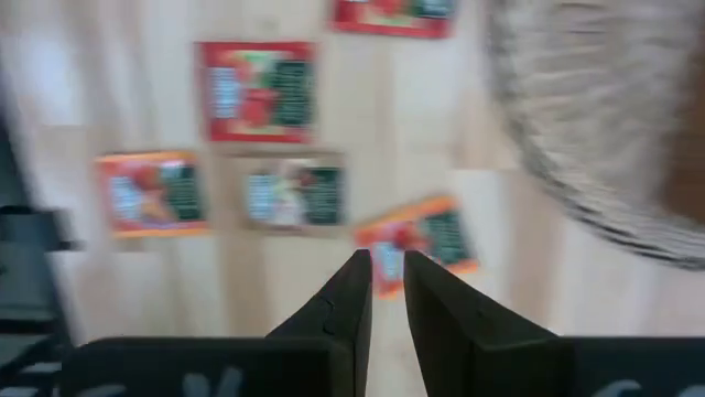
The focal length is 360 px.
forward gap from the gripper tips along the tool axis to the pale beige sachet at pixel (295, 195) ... 15.2 cm
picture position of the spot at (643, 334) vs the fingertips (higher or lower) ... Lower
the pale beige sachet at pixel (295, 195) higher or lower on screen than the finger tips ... Higher
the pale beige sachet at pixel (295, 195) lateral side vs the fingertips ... Left
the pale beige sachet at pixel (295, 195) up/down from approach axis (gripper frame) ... Down: 3.3 cm
